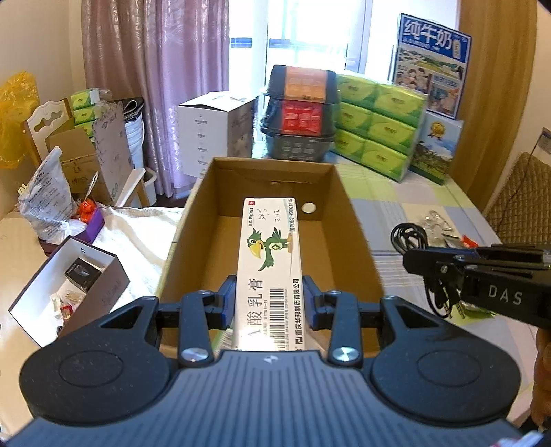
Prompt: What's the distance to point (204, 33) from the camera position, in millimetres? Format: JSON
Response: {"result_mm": 1152}

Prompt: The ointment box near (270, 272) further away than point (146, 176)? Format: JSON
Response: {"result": false}

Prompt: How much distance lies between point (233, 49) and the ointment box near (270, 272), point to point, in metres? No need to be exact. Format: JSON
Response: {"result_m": 1.74}

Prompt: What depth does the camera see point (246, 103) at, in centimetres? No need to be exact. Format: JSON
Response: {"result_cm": 53}

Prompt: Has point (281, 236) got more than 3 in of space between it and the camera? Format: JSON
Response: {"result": true}

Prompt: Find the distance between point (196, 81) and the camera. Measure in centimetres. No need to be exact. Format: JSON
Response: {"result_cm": 137}

